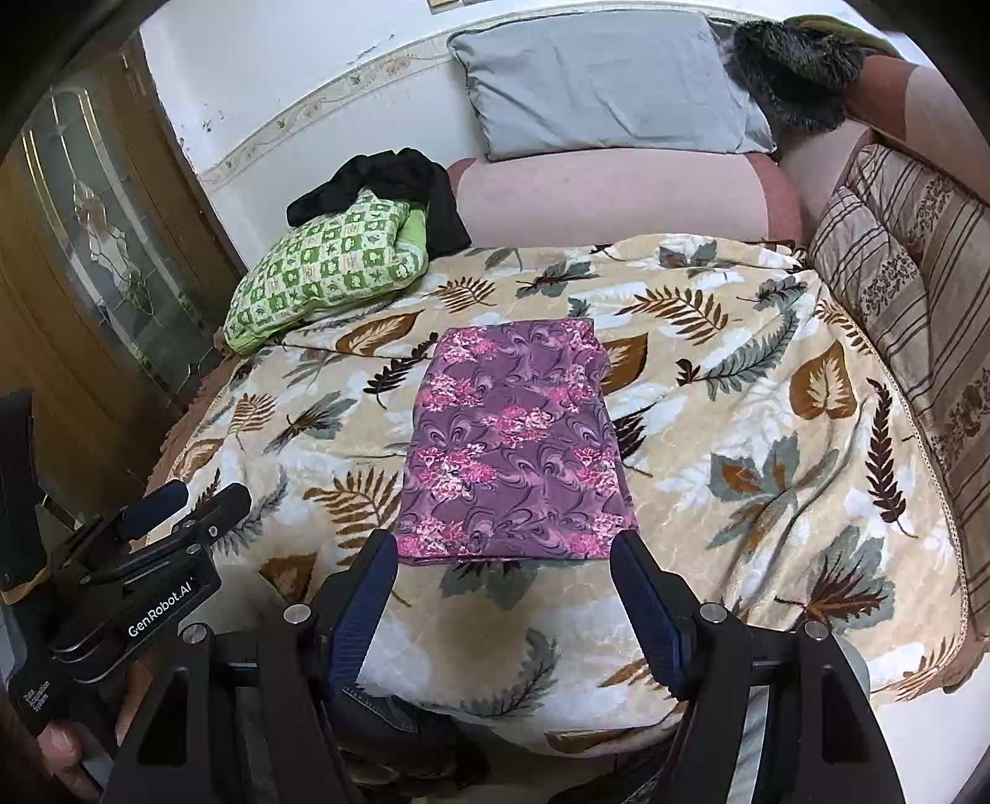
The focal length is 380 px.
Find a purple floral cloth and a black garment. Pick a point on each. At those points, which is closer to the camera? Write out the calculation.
Purple floral cloth: at (513, 467), depth ~ 35.5 cm
Black garment: at (396, 177), depth ~ 67.2 cm
Depths: 35.5 < 67.2
Closer to the camera: purple floral cloth
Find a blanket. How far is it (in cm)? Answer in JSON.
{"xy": [781, 478], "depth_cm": 30.5}
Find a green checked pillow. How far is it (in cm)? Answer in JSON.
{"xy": [369, 249], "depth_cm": 64.1}
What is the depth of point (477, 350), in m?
0.453
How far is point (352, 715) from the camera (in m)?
0.357
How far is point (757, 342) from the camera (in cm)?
41.8
